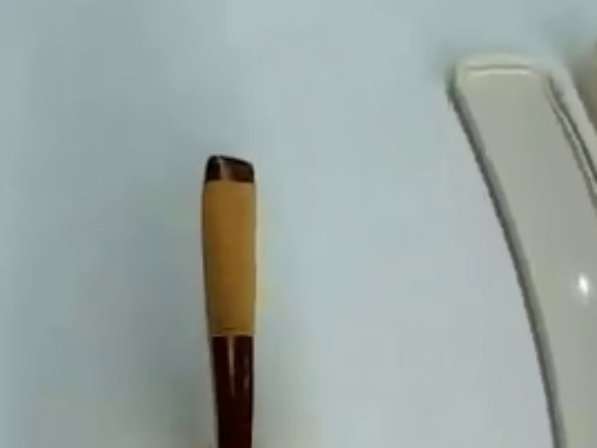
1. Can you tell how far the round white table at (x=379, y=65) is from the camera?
Close to 0.174 m.
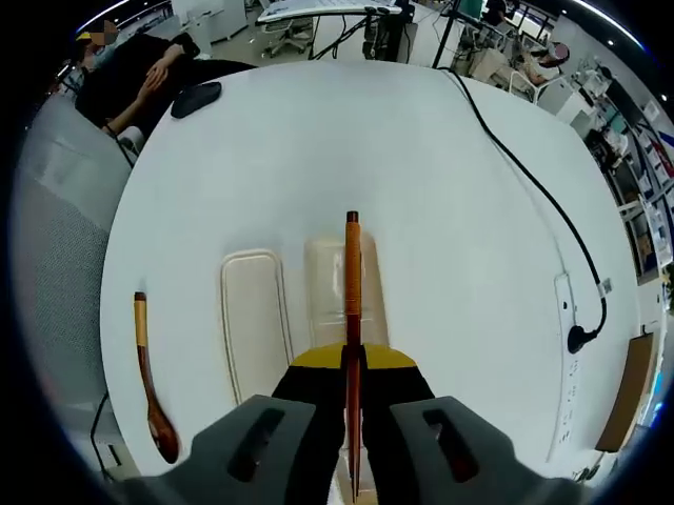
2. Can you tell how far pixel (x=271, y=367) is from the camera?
Close to 0.144 m.
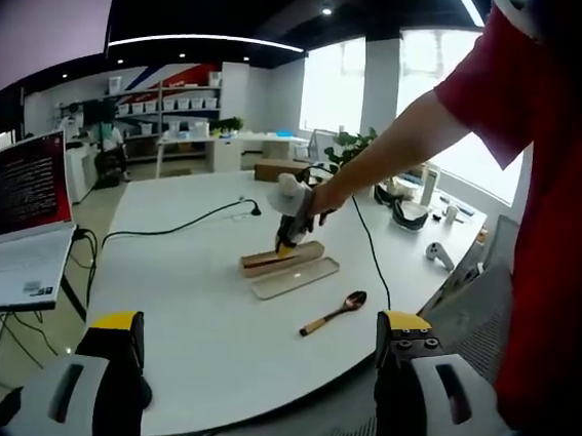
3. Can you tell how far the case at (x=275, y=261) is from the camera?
Close to 0.535 m.
